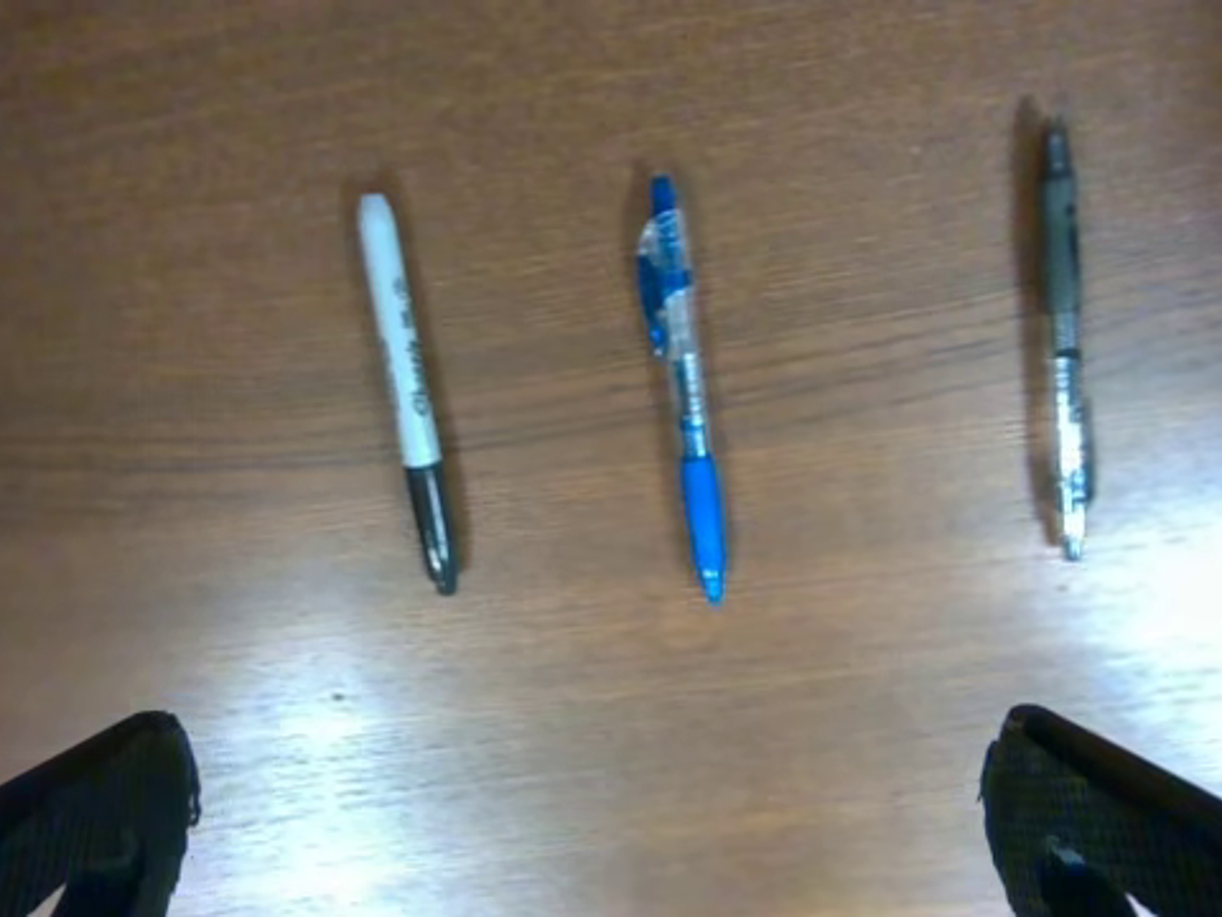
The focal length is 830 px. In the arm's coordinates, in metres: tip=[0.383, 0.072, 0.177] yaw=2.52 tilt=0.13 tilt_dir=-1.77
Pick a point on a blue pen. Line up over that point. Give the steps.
Blue pen: pixel (681, 383)
Spot straight below the gripper: (627, 373)
Offset right in the picture ~ 0.018 m
Offset up in the picture ~ -0.001 m
Picture right, in the arm's axes = (cos(yaw), sin(yaw)) = (cos(2.52), sin(2.52)) = (-0.813, 0.582)
Picture up, in the arm's axes = (-sin(yaw), cos(yaw)) = (-0.582, -0.813)
Move = offset right * picture right + offset up * picture up = 0.018 * (-0.813, 0.582) + (-0.001) * (-0.582, -0.813) = (-0.014, 0.011) m
New position = tip + move = (0.383, 0.072) + (-0.014, 0.011) = (0.369, 0.083) m
Length of the move = sqrt((-0.014)**2 + 0.011**2) = 0.018 m
Already lined up (within 0.02 m)? 0.018 < 0.02, so yes
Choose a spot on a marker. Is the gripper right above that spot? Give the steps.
Marker: pixel (408, 383)
Spot straight below the gripper: (627, 373)
Offset right in the picture ~ -0.070 m
Offset up in the picture ~ -0.002 m
Picture right, in the arm's axes = (cos(yaw), sin(yaw)) = (cos(2.52), sin(2.52)) = (-0.813, 0.582)
Picture up, in the arm's axes = (-sin(yaw), cos(yaw)) = (-0.582, -0.813)
Move = offset right * picture right + offset up * picture up = -0.070 * (-0.813, 0.582) + (-0.002) * (-0.582, -0.813) = (0.058, -0.039) m
New position = tip + move = (0.383, 0.072) + (0.058, -0.039) = (0.441, 0.033) m
Length of the move = sqrt(0.058**2 + (-0.039)**2) = 0.070 m
Lined up (within 0.02 m)? 0.070 >= 0.02, so no
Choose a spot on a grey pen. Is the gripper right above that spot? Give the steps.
Grey pen: pixel (1067, 332)
Spot straight below the gripper: (627, 373)
Offset right in the picture ~ 0.137 m
Offset up in the picture ~ 0.018 m
Picture right, in the arm's axes = (cos(yaw), sin(yaw)) = (cos(2.52), sin(2.52)) = (-0.813, 0.582)
Picture up, in the arm's axes = (-sin(yaw), cos(yaw)) = (-0.582, -0.813)
Move = offset right * picture right + offset up * picture up = 0.137 * (-0.813, 0.582) + 0.018 * (-0.582, -0.813) = (-0.122, 0.065) m
New position = tip + move = (0.383, 0.072) + (-0.122, 0.065) = (0.261, 0.137) m
Length of the move = sqrt((-0.122)**2 + 0.065**2) = 0.138 m
Lined up (within 0.02 m)? 0.138 >= 0.02, so no
